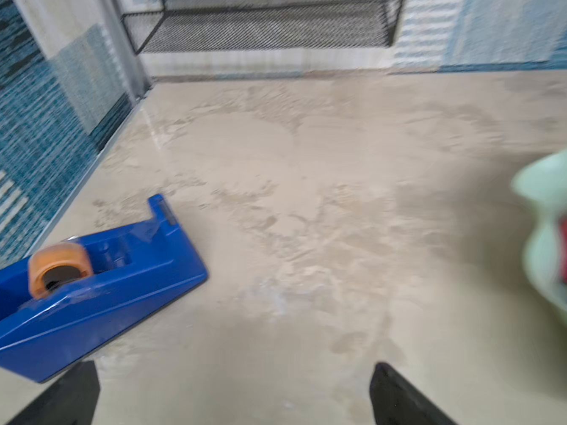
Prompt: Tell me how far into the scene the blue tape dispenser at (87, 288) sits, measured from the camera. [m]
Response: approx. 0.168 m

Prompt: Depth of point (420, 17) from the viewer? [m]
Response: approx. 0.445 m

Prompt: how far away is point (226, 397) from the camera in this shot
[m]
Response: approx. 0.190 m

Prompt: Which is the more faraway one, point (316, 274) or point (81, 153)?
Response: point (81, 153)

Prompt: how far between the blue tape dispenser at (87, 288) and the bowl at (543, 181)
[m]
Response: approx. 0.322 m

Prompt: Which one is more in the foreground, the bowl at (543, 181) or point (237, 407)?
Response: point (237, 407)

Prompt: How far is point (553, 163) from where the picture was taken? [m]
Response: approx. 0.240 m

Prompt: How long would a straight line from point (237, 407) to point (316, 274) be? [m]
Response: approx. 0.113 m

